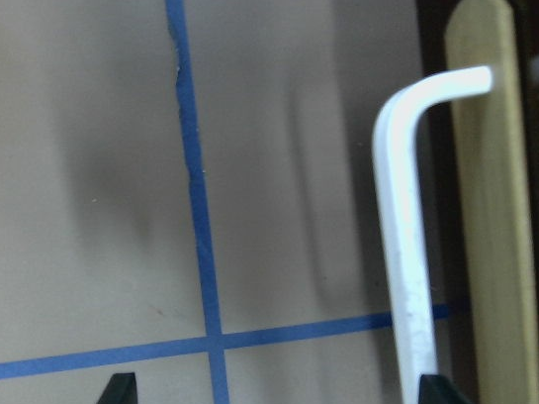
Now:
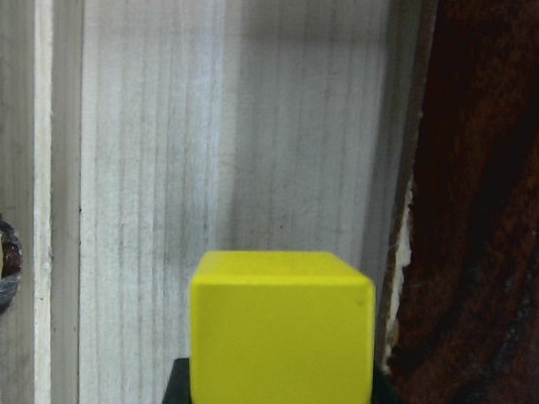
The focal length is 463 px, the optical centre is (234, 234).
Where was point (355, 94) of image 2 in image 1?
out of view
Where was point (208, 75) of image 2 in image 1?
out of view
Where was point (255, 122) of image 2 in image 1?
out of view
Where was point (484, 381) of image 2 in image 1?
out of view
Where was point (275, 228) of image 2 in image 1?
out of view
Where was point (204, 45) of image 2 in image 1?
out of view
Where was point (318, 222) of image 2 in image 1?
out of view
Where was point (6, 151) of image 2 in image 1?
out of view
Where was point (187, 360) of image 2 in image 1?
on the gripper
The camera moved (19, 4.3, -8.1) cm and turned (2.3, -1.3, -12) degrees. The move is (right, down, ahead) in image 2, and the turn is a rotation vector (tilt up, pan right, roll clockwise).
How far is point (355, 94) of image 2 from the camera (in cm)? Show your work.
In image 1: out of view, so can't triangulate
Depth ≈ 25.2 cm
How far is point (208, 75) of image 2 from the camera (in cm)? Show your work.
In image 1: out of view, so can't triangulate
Depth ≈ 24.9 cm
